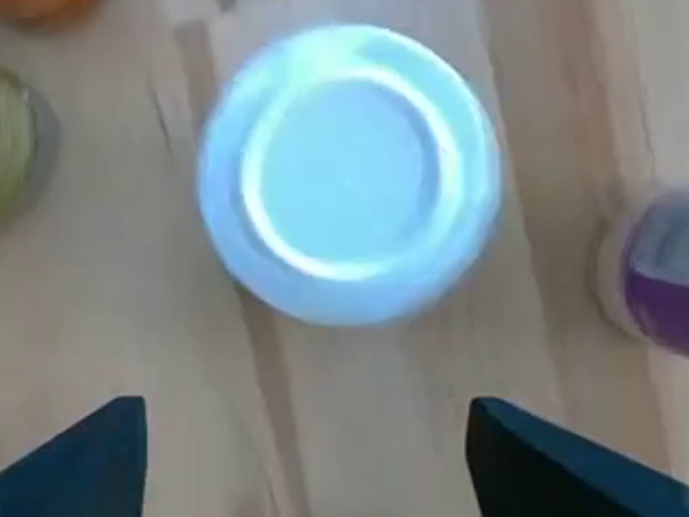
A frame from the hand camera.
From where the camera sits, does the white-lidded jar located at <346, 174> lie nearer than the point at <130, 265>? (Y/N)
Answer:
Y.
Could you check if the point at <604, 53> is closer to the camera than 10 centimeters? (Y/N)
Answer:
N.
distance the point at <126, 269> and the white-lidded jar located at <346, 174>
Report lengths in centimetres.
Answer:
12.8 centimeters.
